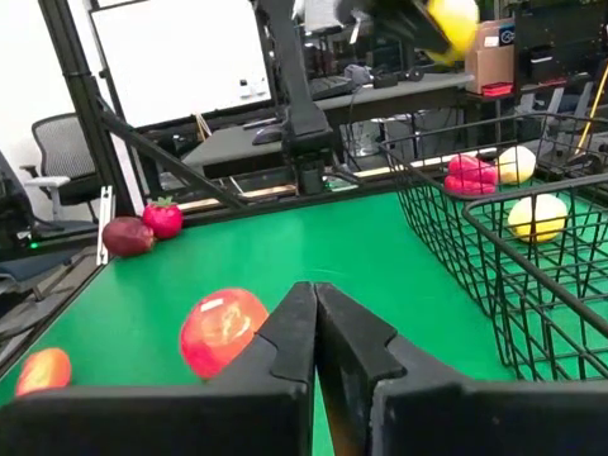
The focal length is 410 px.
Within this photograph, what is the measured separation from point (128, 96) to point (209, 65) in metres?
0.708

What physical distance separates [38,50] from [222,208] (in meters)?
2.385

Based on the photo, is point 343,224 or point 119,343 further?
point 343,224

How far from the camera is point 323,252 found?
1.870ft

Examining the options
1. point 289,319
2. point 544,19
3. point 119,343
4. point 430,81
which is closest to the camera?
point 289,319

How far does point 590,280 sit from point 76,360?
51.6 cm

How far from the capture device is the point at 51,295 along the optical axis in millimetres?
587

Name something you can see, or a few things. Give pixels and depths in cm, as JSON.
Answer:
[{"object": "red pepper", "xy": [470, 174], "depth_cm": 61.9}]

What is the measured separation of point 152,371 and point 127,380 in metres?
0.024

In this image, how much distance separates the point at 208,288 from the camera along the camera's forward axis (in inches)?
20.73

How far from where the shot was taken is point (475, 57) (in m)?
2.556

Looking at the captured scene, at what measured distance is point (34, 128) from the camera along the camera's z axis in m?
2.352

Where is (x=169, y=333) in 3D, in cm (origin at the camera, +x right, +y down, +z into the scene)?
(-14.7, 11.5, 43.7)

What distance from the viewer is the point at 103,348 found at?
43.0 cm

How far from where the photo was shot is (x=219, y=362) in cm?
31.3

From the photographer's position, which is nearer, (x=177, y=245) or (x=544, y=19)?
(x=177, y=245)

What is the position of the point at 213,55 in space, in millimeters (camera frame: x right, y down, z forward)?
(-707, -1343, 3153)

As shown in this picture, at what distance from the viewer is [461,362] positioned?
1.087ft
